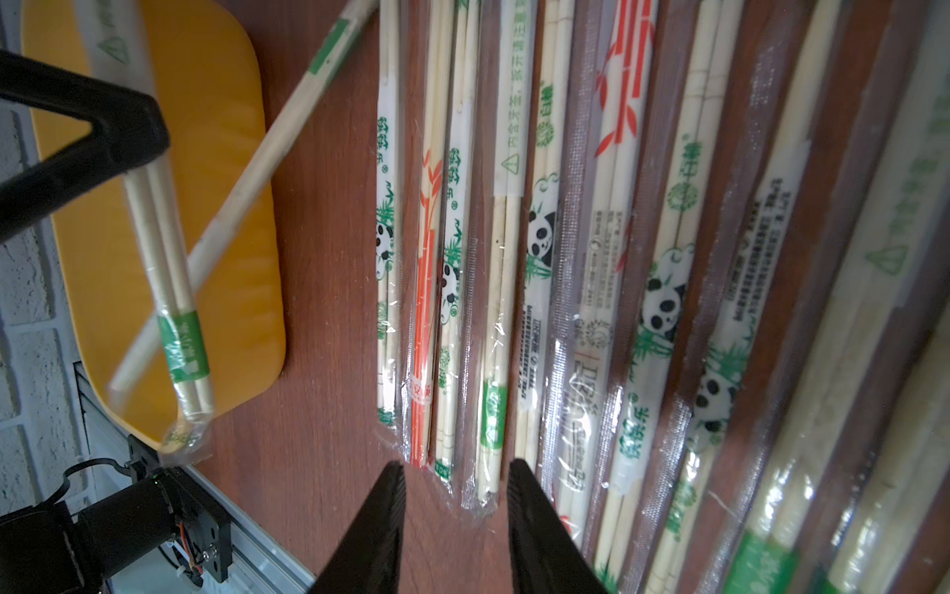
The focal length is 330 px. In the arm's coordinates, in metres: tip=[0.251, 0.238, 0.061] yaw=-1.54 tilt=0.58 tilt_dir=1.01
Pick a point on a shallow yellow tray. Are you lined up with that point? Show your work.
Shallow yellow tray: at (203, 52)
Spot straight below the gripper: (520, 412)
Offset right in the picture ~ -0.146 m
Offset up in the picture ~ 0.144 m
Picture right, in the arm's axes = (cos(yaw), sin(yaw)) = (cos(-1.54), sin(-1.54)) = (0.031, -1.000)
Picture up, in the arm's axes = (-sin(yaw), cos(yaw)) = (1.000, 0.031)
Move = offset right * picture right + offset up * picture up = -0.146 * (0.031, -1.000) + 0.144 * (1.000, 0.031) = (0.139, 0.150) m
New position = tip + move = (0.251, 0.238) + (0.139, 0.150) = (0.390, 0.388) m
Length of the move = sqrt(0.139**2 + 0.150**2) = 0.205 m
Lined up (within 0.02 m)? 0.205 >= 0.02, so no
